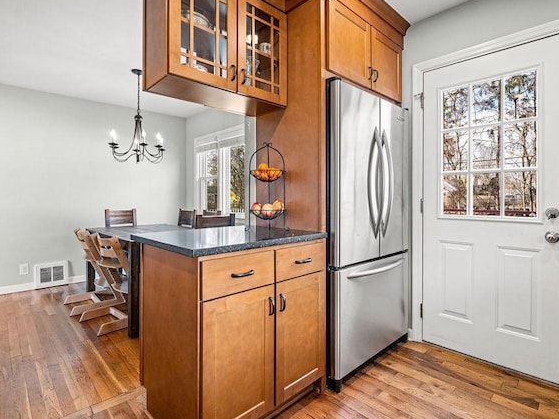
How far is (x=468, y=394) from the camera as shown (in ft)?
5.98

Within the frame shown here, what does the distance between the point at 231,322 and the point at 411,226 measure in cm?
174

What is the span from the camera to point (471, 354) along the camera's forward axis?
87.7 inches

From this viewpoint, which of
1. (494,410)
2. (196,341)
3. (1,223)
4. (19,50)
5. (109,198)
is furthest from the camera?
(109,198)

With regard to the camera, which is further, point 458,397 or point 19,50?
point 19,50

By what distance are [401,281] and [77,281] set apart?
4.38 meters

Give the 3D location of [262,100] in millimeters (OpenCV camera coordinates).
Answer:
(-102, -666, 1940)

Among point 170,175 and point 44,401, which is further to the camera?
point 170,175

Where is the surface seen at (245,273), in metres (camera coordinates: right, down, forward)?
(-0.15, 0.29, 1.45)

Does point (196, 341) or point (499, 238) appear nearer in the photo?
point (196, 341)

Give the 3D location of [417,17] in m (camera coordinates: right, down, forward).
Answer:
(1.05, -1.46, 2.38)

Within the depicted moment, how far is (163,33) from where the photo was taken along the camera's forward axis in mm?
1544

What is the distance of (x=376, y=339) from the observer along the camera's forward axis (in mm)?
2155

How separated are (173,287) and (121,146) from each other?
4.14 meters

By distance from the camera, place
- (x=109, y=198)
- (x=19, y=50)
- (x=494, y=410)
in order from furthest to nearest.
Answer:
(x=109, y=198) → (x=19, y=50) → (x=494, y=410)

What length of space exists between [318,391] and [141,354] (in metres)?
1.03

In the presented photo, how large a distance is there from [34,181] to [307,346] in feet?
14.0

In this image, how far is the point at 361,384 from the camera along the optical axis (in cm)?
195

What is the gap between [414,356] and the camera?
2277 millimetres

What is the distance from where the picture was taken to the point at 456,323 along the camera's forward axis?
7.53ft

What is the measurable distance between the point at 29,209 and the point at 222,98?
3733mm

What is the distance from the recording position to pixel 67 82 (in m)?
3.93

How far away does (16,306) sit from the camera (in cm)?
358
